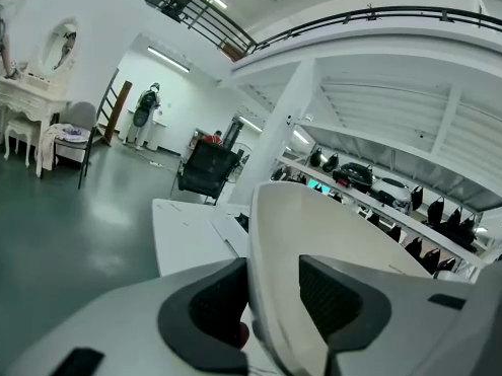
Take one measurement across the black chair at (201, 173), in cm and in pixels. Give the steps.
Actual size ≈ 50.1 cm
Opposite edges: (184, 165), (224, 185)
Size in pixels = √((224 − 184)² + (185 − 165)²) = 45 px
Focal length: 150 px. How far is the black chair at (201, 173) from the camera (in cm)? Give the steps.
Depth = focal length × actual size ÷ size in pixels = 150 × 50.1 ÷ 45 = 167.0 cm
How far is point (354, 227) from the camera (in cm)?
18.9
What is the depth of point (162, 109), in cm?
331.0
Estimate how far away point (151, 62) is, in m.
2.549
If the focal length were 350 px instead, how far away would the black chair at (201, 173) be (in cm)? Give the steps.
Depth = focal length × actual size ÷ size in pixels = 350 × 50.1 ÷ 45 = 389.7 cm
